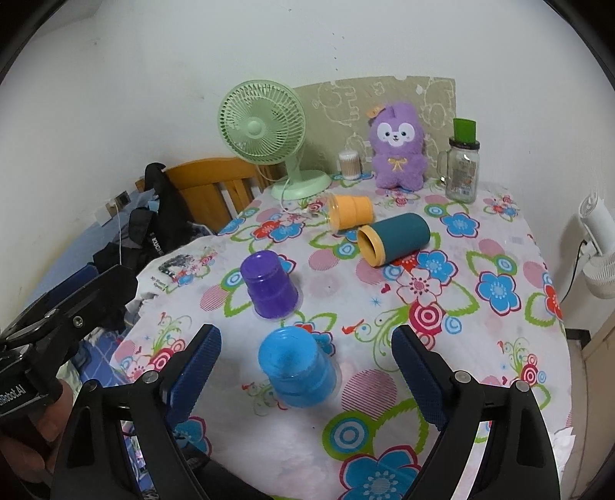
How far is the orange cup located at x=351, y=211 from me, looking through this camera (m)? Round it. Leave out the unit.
0.41

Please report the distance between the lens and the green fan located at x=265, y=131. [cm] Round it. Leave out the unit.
45

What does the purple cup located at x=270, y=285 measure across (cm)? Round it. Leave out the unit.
6

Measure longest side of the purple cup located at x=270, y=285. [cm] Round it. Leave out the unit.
9

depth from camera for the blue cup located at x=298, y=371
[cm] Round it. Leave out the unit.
18

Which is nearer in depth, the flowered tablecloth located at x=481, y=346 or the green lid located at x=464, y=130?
flowered tablecloth

